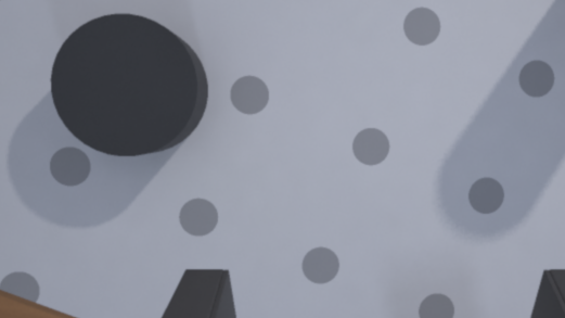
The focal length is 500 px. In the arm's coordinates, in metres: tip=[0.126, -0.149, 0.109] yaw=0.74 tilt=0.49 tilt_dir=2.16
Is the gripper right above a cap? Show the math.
Cap: at (128, 86)
Spot straight below the gripper: (358, 239)
Offset right in the image ~ -0.074 m
Offset up in the image ~ 0.054 m
Image right, in the arm's axes = (cos(yaw), sin(yaw)) = (cos(0.74), sin(0.74)) = (0.738, 0.674)
Image up, in the arm's axes = (-sin(yaw), cos(yaw)) = (-0.674, 0.738)
Move = offset right * image right + offset up * image up = -0.074 * (0.738, 0.674) + 0.054 * (-0.674, 0.738) = (-0.091, -0.010) m
Goal = tip + move = (0.126, -0.149) + (-0.091, -0.010) = (0.035, -0.159) m
Length of the move = sqrt((-0.091)**2 + (-0.010)**2) = 0.092 m
Lined up (within 0.02 m)? 0.092 >= 0.02, so no
